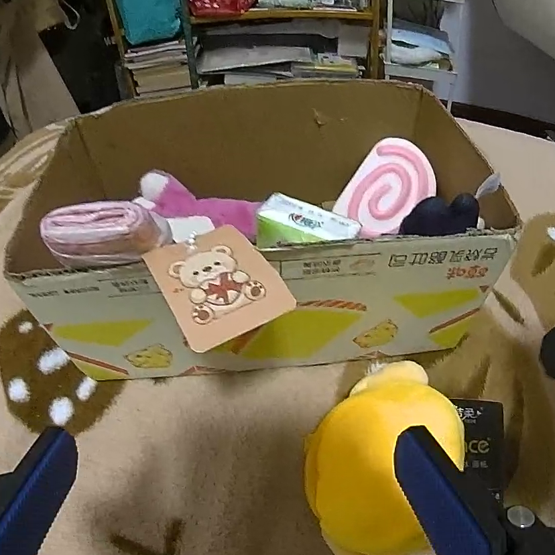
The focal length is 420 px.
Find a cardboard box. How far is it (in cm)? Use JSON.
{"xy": [385, 297], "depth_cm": 18.9}
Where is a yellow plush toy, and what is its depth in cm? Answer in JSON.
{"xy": [370, 527], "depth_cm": 15.3}
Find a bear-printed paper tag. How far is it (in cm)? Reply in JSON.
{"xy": [221, 291], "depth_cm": 14.3}
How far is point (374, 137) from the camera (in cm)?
26.5
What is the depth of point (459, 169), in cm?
20.9
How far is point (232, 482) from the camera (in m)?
0.211
